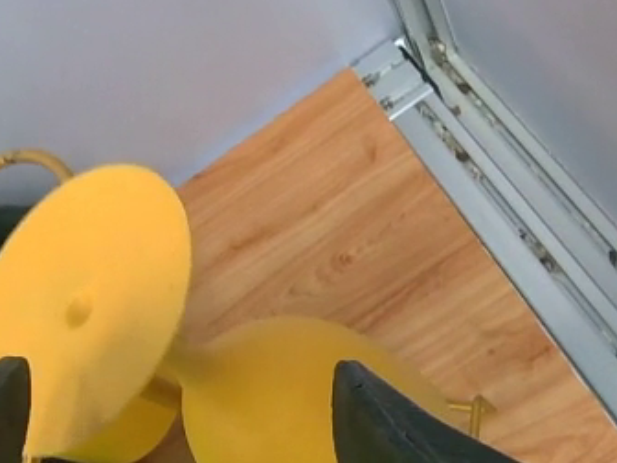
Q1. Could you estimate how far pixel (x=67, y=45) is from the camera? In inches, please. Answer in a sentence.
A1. The camera is 19.3 inches from pixel (x=67, y=45).

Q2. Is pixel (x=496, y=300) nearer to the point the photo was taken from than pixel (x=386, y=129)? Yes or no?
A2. Yes

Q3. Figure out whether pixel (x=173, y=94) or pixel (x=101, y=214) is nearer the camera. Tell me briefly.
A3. pixel (x=101, y=214)

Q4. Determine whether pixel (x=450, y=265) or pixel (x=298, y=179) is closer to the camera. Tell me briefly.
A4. Should be pixel (x=450, y=265).

